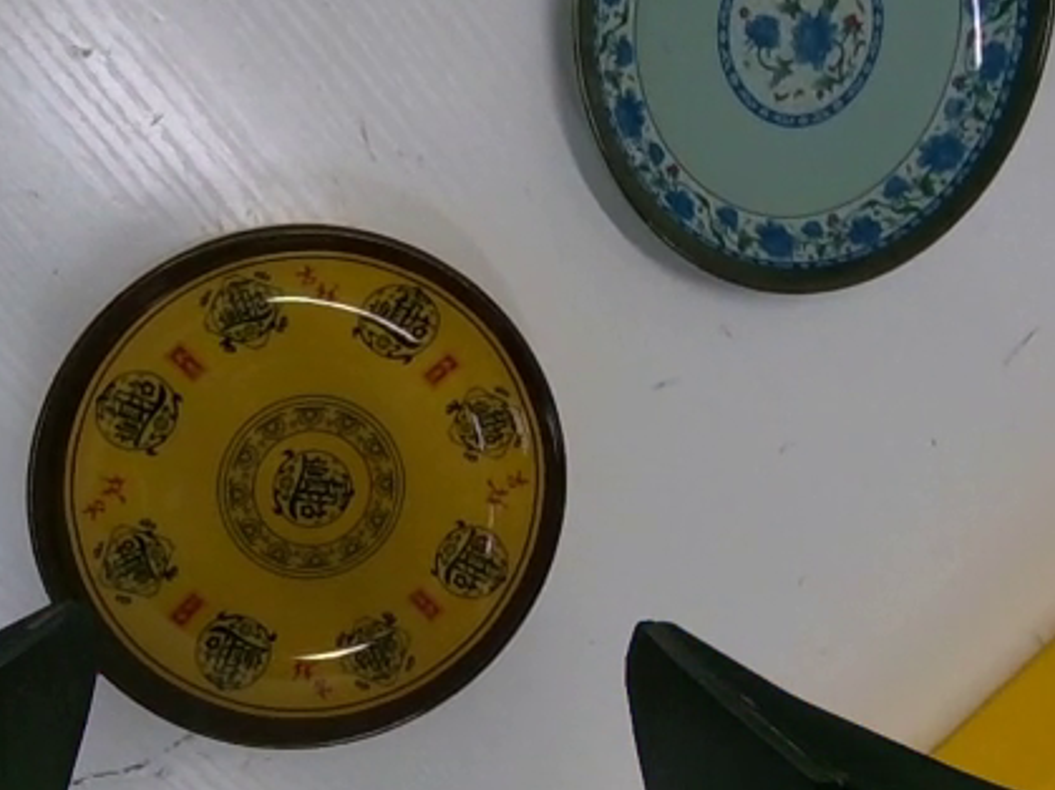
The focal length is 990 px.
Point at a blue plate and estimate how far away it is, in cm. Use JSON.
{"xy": [812, 86], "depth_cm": 28.9}
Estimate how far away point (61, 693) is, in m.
0.14
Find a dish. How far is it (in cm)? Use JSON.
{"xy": [298, 451], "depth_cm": 28.5}
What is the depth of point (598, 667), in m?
0.33
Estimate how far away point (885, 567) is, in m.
0.35
